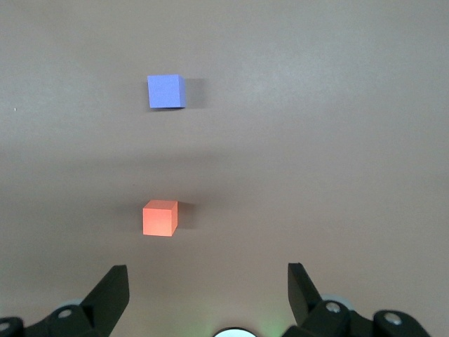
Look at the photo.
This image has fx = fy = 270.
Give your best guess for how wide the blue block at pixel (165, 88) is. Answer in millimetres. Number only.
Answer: 69
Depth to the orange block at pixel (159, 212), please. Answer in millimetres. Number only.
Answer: 571
